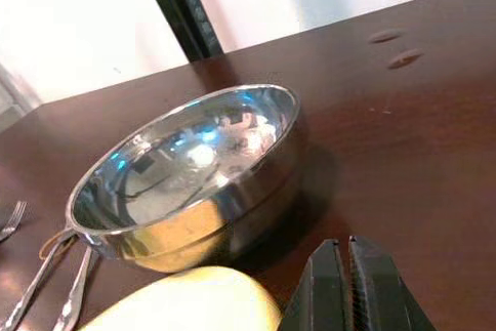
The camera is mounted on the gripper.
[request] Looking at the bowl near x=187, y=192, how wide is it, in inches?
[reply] Roughly 5.8 inches.
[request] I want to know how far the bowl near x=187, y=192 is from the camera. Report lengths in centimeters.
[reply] 31.8 centimeters from the camera.
